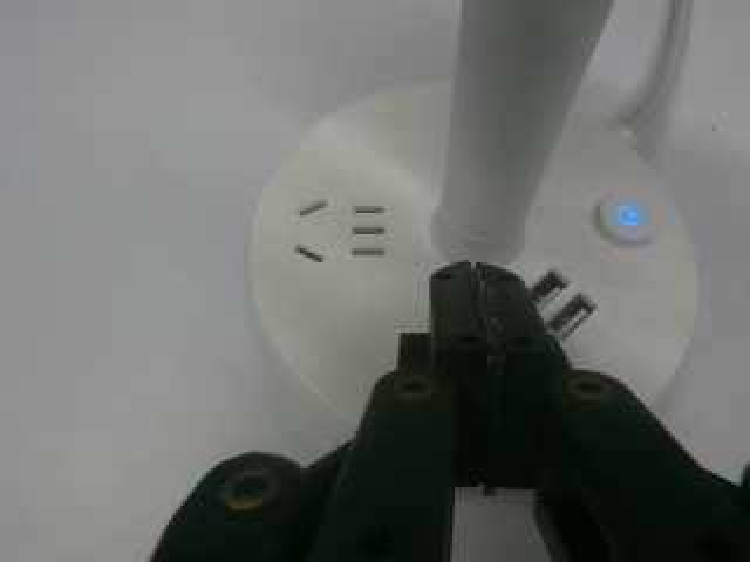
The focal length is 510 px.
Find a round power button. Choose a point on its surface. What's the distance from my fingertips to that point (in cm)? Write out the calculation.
Where the fingertips would meet: at (461, 310), depth ≈ 11.2 cm
Round power button: at (624, 216), depth ≈ 13.3 cm
Ahead = object depth − fingertip depth = 13.3 − 11.2 = 2.1 cm
Right of the fingertips ≈ 4.4 cm
Down from the fingertips ≈ -2.3 cm
Distance = √(ahead² + right² + down²) = √(2.1² + 4.4² + (-2.3)²) = 5.4 cm
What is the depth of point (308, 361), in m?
0.112
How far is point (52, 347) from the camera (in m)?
0.140
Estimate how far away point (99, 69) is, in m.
0.194
